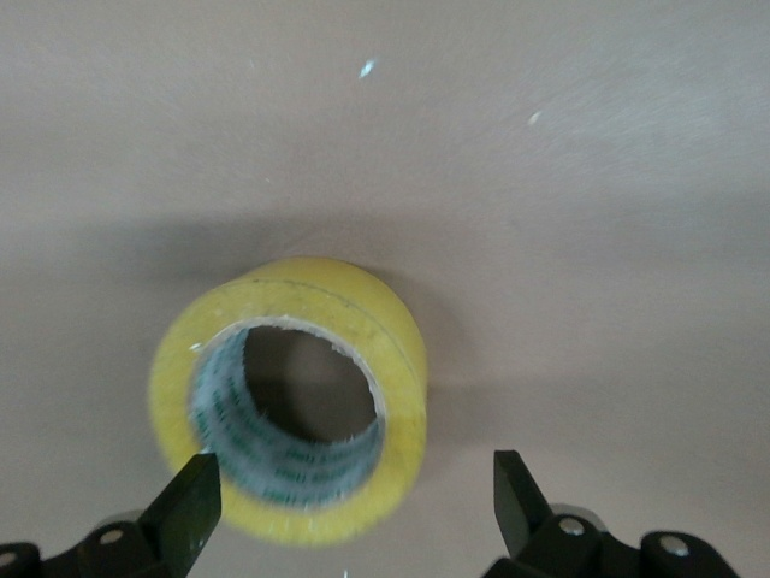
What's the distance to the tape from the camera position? I'd say 23.2 centimeters.
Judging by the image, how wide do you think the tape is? It's about 10.9 centimeters across.
